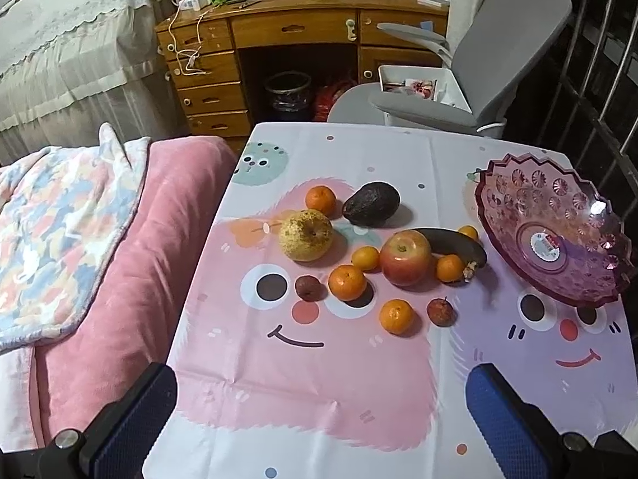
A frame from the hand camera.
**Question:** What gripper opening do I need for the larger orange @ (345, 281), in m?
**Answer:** 0.045 m.

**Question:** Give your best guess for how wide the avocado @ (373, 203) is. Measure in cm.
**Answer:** 7.6 cm.

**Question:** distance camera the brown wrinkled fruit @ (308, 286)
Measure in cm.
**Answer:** 42.3 cm.

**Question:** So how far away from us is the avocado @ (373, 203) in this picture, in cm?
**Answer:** 45.5 cm.

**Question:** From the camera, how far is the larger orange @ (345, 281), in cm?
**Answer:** 41.0 cm.

